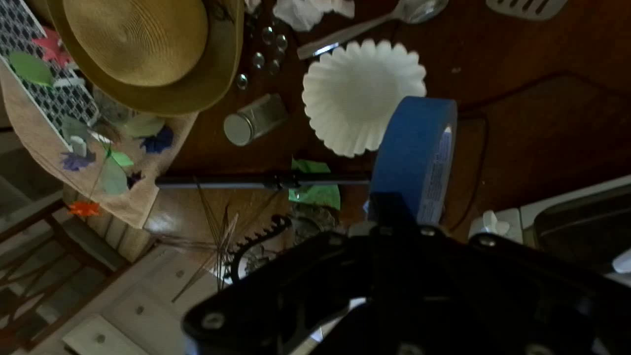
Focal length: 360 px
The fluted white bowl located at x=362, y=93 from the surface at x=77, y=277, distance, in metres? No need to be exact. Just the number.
1.57

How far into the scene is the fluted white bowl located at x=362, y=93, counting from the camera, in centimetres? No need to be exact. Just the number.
50

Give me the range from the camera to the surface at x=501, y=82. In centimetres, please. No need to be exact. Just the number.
44

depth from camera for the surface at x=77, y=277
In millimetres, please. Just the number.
1520

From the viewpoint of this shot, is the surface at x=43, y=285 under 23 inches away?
no

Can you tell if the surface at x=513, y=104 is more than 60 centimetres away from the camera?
no

